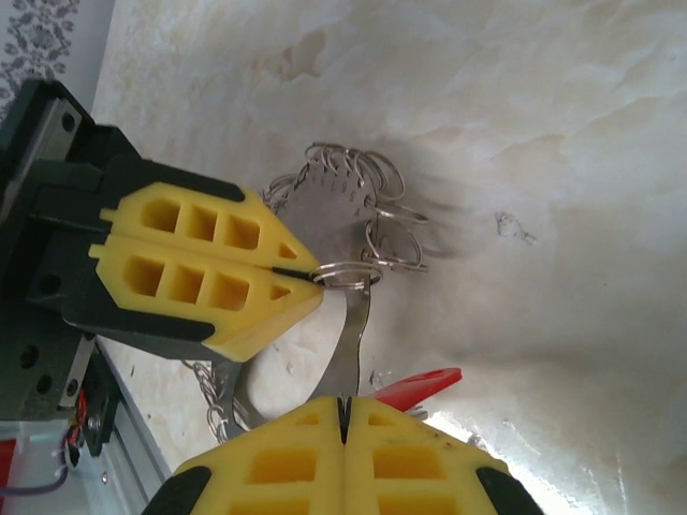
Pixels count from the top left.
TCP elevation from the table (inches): 2.4
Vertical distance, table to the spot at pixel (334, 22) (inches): 0.0
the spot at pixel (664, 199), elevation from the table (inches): 0.0
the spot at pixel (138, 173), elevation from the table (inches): 3.6
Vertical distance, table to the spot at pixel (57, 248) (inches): 4.2
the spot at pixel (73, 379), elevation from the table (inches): 3.7
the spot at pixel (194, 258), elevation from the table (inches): 3.1
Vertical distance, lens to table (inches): 5.1
